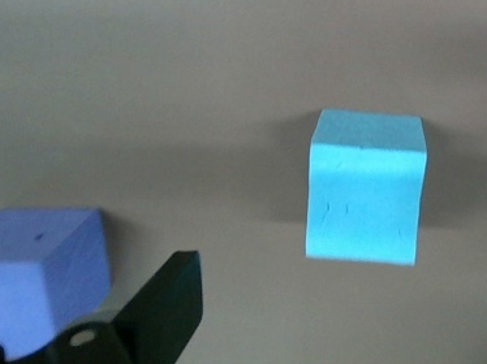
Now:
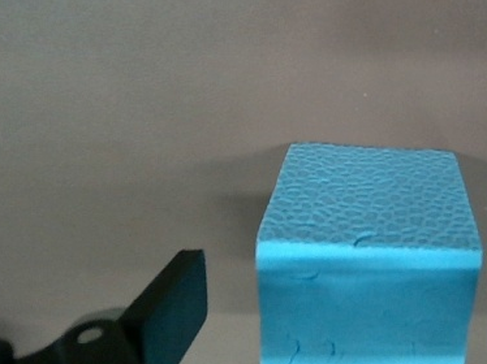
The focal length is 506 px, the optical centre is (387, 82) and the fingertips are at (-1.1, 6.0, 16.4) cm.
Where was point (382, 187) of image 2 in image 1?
[376, 128]
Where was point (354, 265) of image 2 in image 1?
[360, 159]
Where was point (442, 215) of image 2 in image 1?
[408, 140]
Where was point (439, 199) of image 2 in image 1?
[407, 135]
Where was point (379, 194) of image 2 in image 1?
[374, 131]
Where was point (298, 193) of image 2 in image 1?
[330, 128]
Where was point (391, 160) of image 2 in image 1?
[382, 118]
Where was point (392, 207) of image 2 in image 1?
[381, 136]
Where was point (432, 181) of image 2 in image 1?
[405, 128]
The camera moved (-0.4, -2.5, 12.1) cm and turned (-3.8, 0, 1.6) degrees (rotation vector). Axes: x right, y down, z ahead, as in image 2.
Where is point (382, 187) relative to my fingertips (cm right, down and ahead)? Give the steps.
Same point in image 1: (376, 128)
Lens distortion: small
Without the rotation = (376, 128) rotated by (3.8, 0, -1.6) degrees = (377, 95)
Shift in y = 95 - 187 = -92 px
Pixels from centre = 95 - 82 = 13 px
Depth = (focal length * move down - pixels from centre * move ahead) / shift = (506 * (-2.5) - 13 * 12.1) / (-92) = (-1265 - 157.3) / (-92) = -1422.3 / (-92) = 15.5 cm
Right of the camera = (x - centre x) * depth / focal length = (382 - 387) * 15.5 / 506 = -0.2 cm
Down from the camera = (y - centre y) * depth / focal length = (187 - 82) * 15.5 / 506 = 3.2 cm
From the fingertips = (right, down, depth) - fingertips = (-0.2, 3.2, 15.5) - (-1.1, 6.0, 16.4) = (0.9, -2.8, -0.9) cm
If I closed now, would that point be between the fingertips? no
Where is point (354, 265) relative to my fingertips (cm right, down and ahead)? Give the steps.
Same point in image 1: (360, 159)
Lens distortion: small
Without the rotation = (360, 159) rotated by (3.8, 0, -1.6) degrees = (362, 126)
Shift in y = 126 - 265 = -139 px
Pixels from centre = 126 - 82 = 44 px
Depth = (focal length * move down - pixels from centre * move ahead) / shift = (506 * (-2.5) - 44 * 12.1) / (-139) = (-1265 - 532.4) / (-139) = -1797.4 / (-139) = 12.9 cm
Right of the camera = (x - centre x) * depth / focal length = (354 - 387) * 12.9 / 506 = -0.8 cm
Down from the camera = (y - centre y) * depth / focal length = (265 - 82) * 12.9 / 506 = 4.7 cm
From the fingertips = (right, down, depth) - fingertips = (-0.8, 4.7, 12.9) - (-1.1, 6.0, 16.4) = (0.3, -1.3, -3.5) cm
If I closed now, would that point be between the fingertips? maybe
